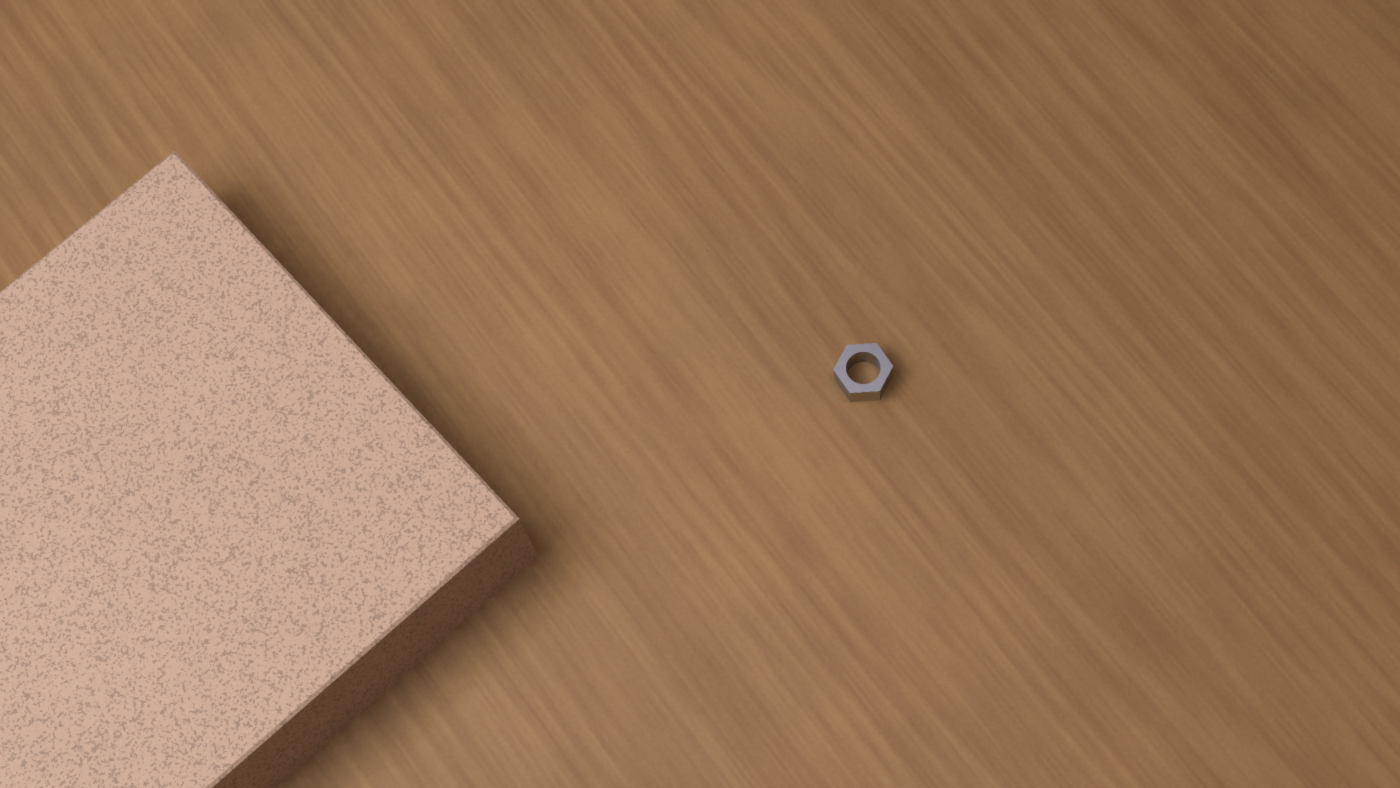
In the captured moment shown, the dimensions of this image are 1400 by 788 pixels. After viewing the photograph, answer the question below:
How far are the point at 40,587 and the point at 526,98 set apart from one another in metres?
0.180

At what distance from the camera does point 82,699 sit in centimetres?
55.4

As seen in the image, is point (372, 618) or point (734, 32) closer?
point (372, 618)

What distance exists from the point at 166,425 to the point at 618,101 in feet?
0.484

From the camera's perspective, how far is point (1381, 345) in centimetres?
59.2

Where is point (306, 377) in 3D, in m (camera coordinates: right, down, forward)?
(-0.095, -0.004, 0.578)

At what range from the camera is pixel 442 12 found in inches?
25.49

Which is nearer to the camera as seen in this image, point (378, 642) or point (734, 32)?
point (378, 642)

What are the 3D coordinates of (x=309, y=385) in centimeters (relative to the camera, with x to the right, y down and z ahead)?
(-9.4, -0.2, 57.7)

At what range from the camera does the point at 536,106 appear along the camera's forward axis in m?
0.635

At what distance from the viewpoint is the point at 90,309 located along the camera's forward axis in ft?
1.932

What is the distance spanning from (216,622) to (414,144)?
146mm

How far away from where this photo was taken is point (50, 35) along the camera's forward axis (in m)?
0.655

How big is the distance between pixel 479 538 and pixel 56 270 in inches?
5.11

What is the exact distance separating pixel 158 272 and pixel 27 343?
0.036 m

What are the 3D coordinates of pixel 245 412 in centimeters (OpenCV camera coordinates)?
(-10.9, 0.4, 57.6)

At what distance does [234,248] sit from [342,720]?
0.119m

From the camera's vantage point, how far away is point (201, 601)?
1.836 ft

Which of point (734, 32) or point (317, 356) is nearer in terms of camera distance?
point (317, 356)

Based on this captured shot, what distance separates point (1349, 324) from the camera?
1.951ft

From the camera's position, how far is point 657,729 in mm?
573
